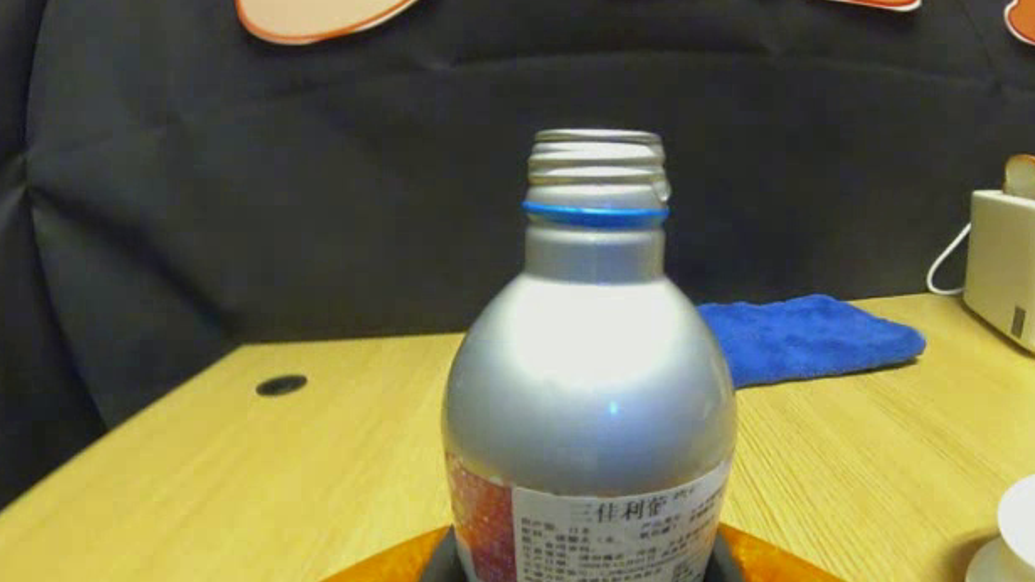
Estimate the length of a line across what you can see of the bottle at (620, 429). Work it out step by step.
True size ≈ 5.4 cm
Endpoints: (443, 429), (734, 429)
Size in pixels = 734 − 443 = 291 px
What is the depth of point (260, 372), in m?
0.505
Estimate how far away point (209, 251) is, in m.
0.523
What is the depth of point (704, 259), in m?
0.549
